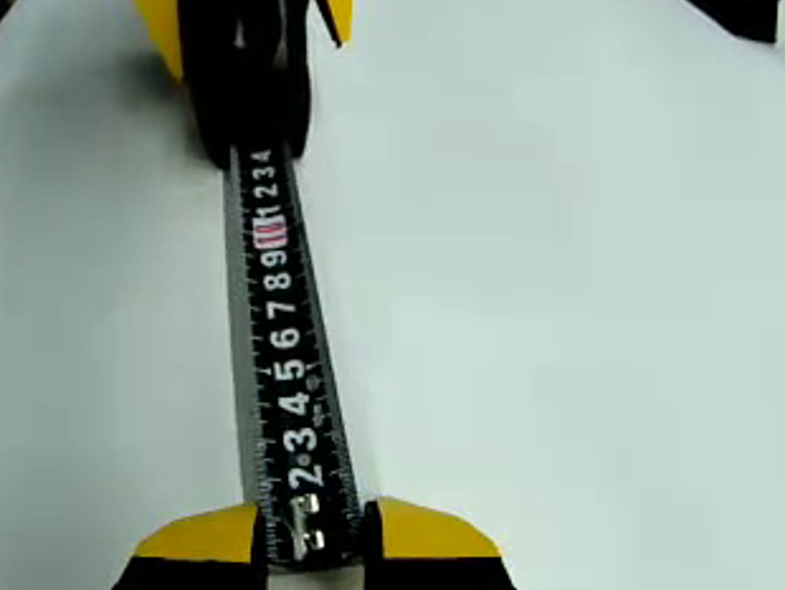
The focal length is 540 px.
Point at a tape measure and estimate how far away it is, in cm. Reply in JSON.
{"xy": [292, 429], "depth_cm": 13.1}
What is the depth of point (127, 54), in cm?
28.7
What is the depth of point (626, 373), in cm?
14.8
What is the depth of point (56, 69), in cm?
28.2
